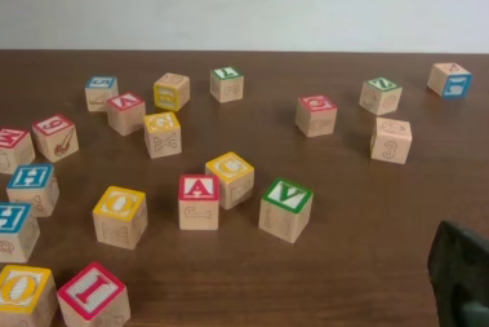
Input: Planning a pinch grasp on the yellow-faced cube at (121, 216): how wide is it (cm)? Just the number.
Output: 4.0
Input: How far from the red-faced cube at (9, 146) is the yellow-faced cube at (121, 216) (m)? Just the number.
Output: 0.142
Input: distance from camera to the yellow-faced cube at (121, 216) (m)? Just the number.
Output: 0.293
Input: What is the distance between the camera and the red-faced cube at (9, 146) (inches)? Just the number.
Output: 14.5
